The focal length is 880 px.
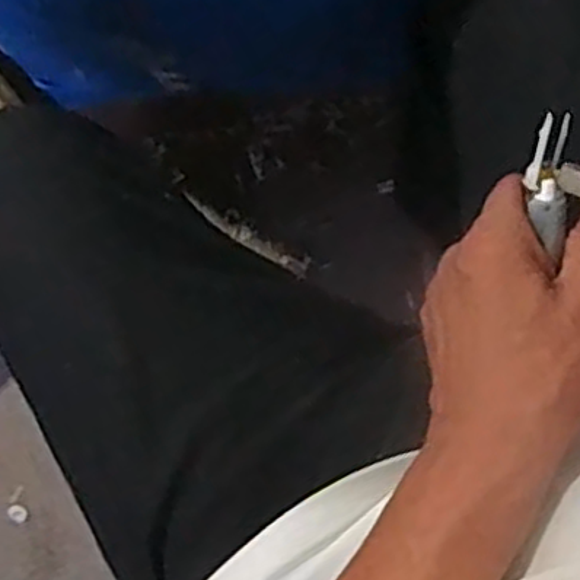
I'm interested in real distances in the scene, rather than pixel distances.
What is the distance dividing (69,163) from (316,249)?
20.22 inches

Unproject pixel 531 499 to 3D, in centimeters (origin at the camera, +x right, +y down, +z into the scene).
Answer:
(8.6, 7.4, 30.6)

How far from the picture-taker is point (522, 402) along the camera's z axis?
0.307m

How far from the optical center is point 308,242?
998 mm

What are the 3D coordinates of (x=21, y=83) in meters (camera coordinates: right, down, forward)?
(-0.256, -0.199, 0.884)

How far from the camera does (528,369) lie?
1.015 ft

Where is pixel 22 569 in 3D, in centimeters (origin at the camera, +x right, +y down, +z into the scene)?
(-27.8, 29.5, 97.1)

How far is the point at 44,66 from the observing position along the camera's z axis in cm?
80.2

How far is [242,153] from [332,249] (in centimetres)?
15.2

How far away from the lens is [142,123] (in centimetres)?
104.2

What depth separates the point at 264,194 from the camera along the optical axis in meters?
1.002

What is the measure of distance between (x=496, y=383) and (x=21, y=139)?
1.026 ft

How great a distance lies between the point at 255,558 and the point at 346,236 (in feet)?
2.028

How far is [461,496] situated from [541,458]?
3.2cm

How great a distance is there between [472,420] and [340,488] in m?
0.087

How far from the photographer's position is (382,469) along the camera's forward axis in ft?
1.245

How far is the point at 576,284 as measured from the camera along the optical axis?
0.323m

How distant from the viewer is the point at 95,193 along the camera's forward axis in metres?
0.505
